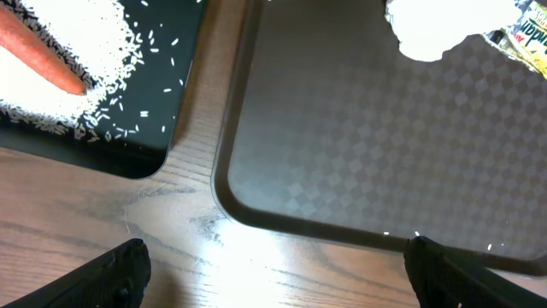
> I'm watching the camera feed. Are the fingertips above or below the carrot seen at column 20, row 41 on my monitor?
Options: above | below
below
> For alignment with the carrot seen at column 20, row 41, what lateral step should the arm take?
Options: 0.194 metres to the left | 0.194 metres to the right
0.194 metres to the left
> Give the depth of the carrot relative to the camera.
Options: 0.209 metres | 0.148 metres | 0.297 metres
0.209 metres
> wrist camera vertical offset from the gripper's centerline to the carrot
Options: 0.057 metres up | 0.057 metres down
0.057 metres up
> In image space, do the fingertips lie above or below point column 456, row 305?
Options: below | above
above
